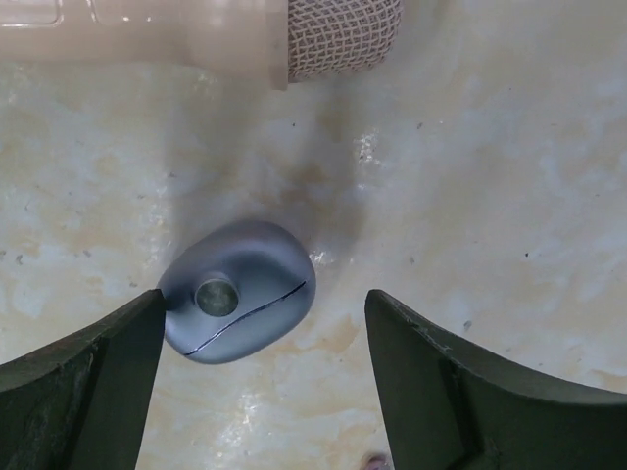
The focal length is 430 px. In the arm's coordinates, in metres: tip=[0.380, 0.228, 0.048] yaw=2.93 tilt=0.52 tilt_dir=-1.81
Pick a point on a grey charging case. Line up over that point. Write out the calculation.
Grey charging case: at (237, 286)
Spot straight below the gripper: (265, 296)
Error right in the image ≈ -0.009 m
Error up in the image ≈ 0.008 m
Image right, in the arm's axes = (cos(yaw), sin(yaw)) = (cos(2.93), sin(2.93)) = (-0.978, 0.210)
Image up, in the arm's axes = (-sin(yaw), cos(yaw)) = (-0.210, -0.978)
Move = error right × image right + error up × image up = -0.009 × (-0.978, 0.210) + 0.008 × (-0.210, -0.978) = (0.007, -0.010) m
Target = tip + move = (0.380, 0.228) + (0.007, -0.010) = (0.387, 0.218) m
Length of the move = √(0.007² + (-0.010)²) = 0.012 m
Lined up to begin with (within 0.02 m)? 0.012 < 0.02, so yes
